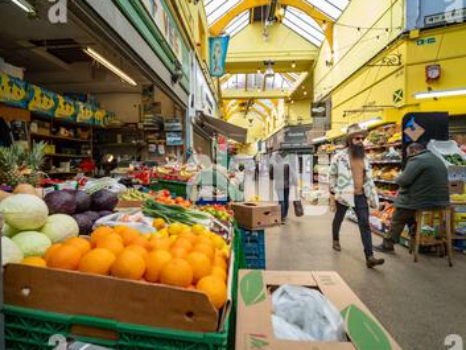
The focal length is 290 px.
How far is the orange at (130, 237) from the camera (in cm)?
133.8
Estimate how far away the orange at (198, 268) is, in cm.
117.6
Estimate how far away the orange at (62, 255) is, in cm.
110.8
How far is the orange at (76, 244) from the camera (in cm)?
118.8
